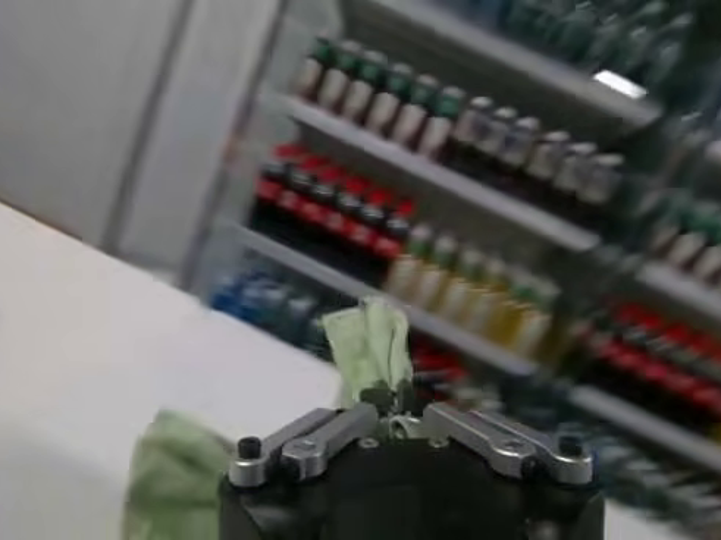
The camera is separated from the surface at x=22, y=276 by 47 cm.
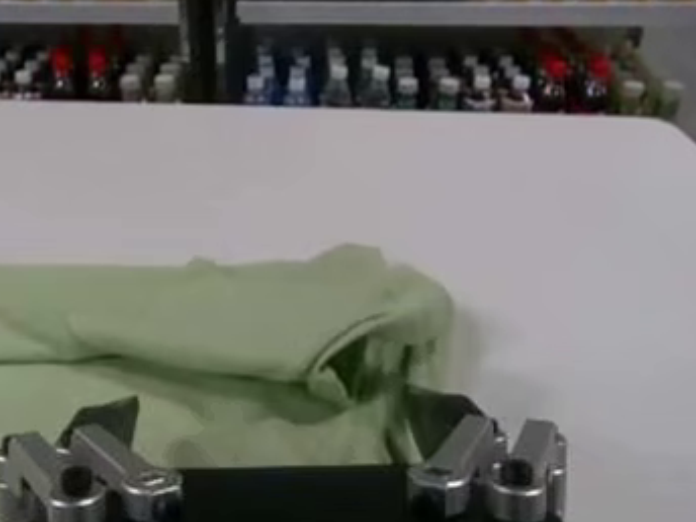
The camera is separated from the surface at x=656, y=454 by 31 cm.
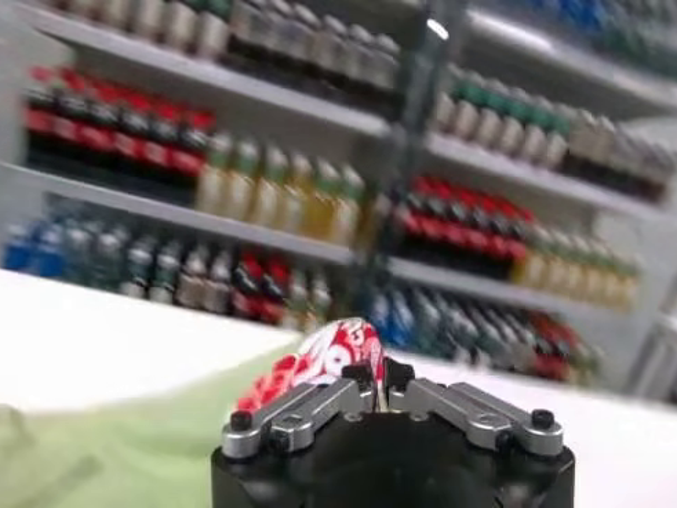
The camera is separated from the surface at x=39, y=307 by 44 cm.
